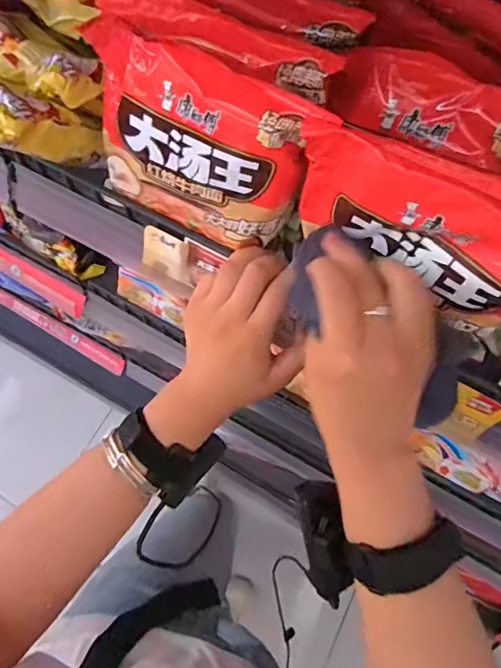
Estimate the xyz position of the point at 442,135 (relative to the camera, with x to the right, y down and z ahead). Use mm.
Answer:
(111, -118, 282)

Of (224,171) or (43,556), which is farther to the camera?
(43,556)

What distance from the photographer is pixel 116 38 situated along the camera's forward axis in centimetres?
28.2

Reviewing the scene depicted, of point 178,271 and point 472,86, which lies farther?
point 178,271

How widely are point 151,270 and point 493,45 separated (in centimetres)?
30.2

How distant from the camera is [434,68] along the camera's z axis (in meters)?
0.274

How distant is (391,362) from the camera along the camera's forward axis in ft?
0.915

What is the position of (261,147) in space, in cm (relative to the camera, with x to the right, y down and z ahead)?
(0.6, -10.9, 27.5)

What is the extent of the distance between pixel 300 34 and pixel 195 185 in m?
0.114

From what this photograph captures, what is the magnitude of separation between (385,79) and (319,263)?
119 millimetres

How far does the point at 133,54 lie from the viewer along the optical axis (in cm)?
27.6

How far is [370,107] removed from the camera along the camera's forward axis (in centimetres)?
29.2

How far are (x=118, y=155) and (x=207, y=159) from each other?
8.1 centimetres

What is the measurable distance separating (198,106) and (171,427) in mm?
230

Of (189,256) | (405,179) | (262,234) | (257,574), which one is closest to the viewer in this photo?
(405,179)

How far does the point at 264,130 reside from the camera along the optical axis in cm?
26.3

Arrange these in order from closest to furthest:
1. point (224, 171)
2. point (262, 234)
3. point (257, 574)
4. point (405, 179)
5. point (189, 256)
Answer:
point (405, 179) < point (224, 171) < point (262, 234) < point (189, 256) < point (257, 574)

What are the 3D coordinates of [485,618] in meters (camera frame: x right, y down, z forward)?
(0.516, 0.622, 1.189)

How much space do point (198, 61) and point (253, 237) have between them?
127 mm

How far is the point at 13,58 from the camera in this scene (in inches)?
13.57

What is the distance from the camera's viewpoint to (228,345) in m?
0.357

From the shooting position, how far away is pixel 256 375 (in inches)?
14.43

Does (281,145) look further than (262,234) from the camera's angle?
No
